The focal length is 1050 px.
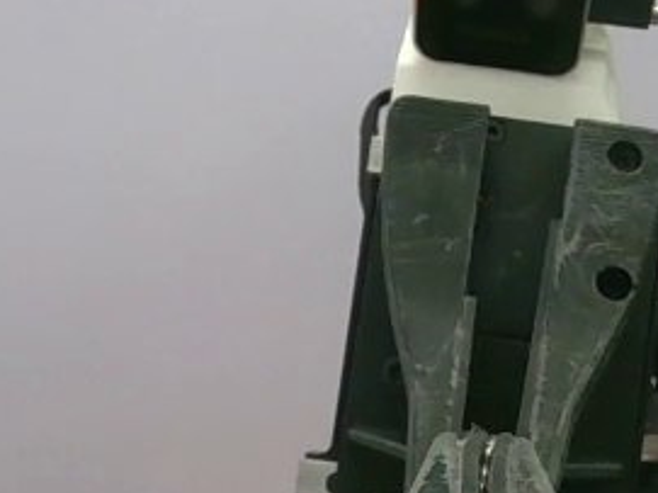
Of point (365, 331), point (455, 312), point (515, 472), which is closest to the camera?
point (515, 472)

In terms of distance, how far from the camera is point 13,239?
1.012m

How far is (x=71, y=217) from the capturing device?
3.266ft

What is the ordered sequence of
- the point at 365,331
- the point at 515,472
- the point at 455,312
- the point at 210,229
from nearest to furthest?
1. the point at 515,472
2. the point at 455,312
3. the point at 365,331
4. the point at 210,229

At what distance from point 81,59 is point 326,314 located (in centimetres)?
31.7

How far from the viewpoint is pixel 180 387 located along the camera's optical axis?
966mm

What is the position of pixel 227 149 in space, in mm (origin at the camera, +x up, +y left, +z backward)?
(83, 85, -953)

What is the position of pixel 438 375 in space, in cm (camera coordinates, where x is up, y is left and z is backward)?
(-2.5, -2.1, -19.8)

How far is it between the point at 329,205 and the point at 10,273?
1.005ft

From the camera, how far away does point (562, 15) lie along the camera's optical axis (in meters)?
0.250

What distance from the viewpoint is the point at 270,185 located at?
3.089ft

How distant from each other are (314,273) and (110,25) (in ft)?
0.935

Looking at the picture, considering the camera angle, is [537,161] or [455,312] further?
[537,161]

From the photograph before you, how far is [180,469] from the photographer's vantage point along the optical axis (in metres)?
0.965

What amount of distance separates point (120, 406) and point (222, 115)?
0.913 feet

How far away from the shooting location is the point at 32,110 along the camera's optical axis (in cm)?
100.5

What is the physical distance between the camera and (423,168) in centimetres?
23.1

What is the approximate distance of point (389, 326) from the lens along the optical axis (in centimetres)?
23.2

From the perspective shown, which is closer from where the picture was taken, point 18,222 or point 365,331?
point 365,331

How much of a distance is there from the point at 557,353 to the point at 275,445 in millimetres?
761

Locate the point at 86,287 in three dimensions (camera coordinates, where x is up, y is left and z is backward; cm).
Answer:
(-4.0, 21.4, -99.2)

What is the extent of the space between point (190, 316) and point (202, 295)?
0.023 meters
